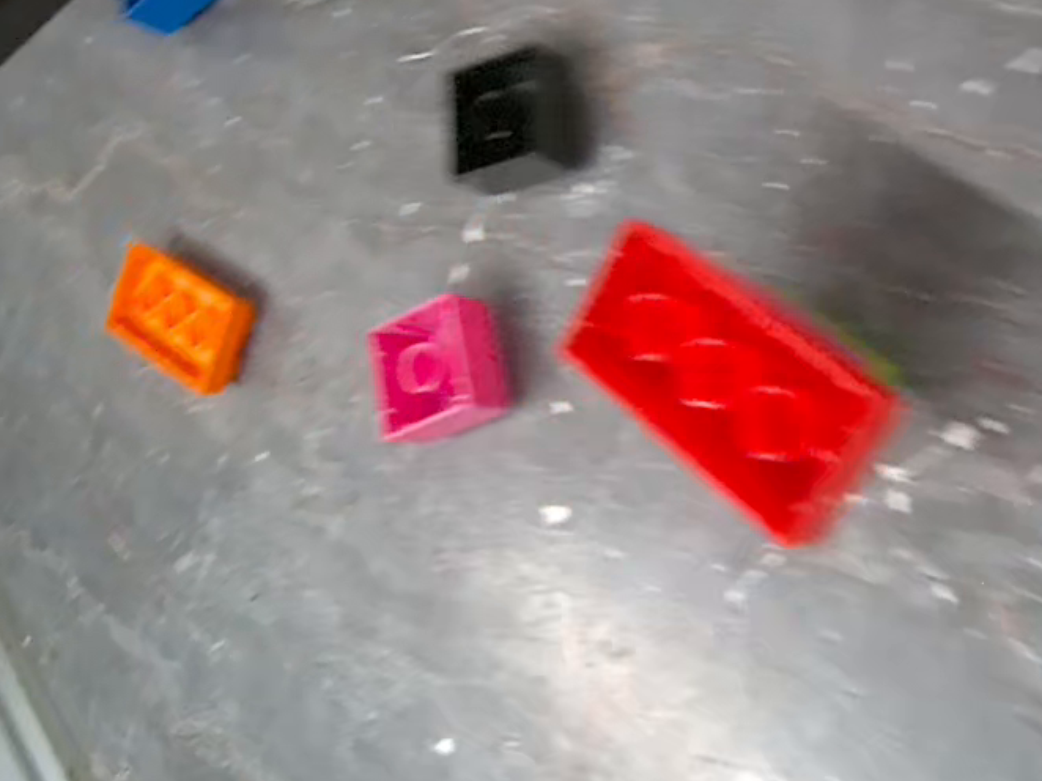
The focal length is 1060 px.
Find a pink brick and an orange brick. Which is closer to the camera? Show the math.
Pink brick: pixel (439, 373), depth ≈ 29.7 cm
Orange brick: pixel (177, 314), depth ≈ 37.7 cm
Comparison: 29.7 < 37.7
Answer: pink brick
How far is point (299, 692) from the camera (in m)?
0.336
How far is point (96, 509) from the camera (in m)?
0.403
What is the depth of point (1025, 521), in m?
0.232
